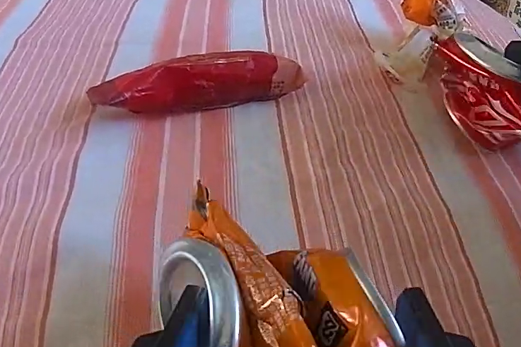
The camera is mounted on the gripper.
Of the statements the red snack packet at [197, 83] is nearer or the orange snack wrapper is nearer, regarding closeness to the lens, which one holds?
the orange snack wrapper is nearer
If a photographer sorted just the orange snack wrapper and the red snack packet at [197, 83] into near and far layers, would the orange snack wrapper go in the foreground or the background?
the foreground
